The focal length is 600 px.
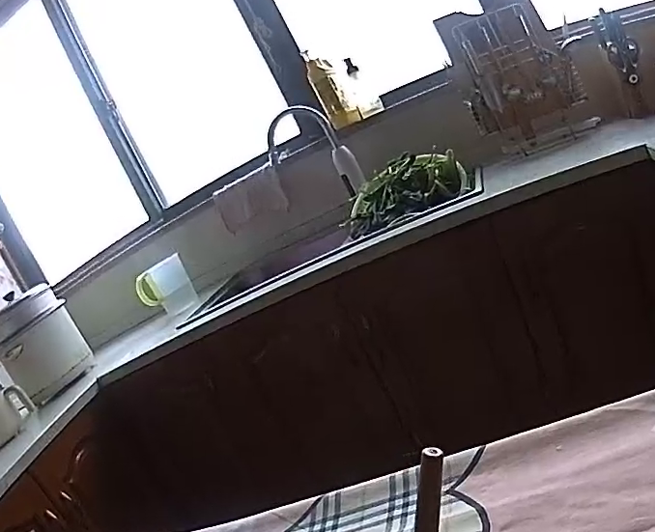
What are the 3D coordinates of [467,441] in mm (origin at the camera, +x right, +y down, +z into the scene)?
(322, 401, 1303)

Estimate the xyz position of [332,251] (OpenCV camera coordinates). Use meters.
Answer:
(0.012, -0.033, 1.342)

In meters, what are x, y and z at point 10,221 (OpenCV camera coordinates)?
(-1.338, -0.258, 2.278)

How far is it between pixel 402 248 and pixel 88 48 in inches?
62.19

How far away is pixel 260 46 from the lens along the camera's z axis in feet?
6.212

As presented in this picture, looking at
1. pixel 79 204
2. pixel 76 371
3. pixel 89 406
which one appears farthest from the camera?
pixel 79 204

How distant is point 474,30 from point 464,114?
26.9 cm

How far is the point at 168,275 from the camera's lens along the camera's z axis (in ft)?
5.708

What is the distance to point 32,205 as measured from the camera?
89.22 inches

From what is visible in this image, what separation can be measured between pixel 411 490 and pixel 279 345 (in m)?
0.900

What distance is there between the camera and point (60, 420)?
4.326 feet

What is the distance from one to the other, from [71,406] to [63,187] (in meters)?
1.153

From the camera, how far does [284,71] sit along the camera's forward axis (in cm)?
189.6

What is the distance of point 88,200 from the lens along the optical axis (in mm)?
2204

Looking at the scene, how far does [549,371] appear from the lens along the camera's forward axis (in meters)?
1.206

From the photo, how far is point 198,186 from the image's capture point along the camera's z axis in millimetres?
2095

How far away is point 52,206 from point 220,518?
4.783 ft

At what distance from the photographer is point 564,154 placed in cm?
123.6

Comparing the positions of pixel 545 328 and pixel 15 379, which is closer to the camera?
pixel 545 328

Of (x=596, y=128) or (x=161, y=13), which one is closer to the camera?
(x=596, y=128)

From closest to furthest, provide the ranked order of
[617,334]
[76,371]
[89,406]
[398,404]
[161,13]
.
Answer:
[617,334] → [398,404] → [89,406] → [76,371] → [161,13]

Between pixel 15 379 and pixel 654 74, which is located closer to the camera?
pixel 654 74

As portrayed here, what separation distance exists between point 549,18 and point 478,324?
1.026m
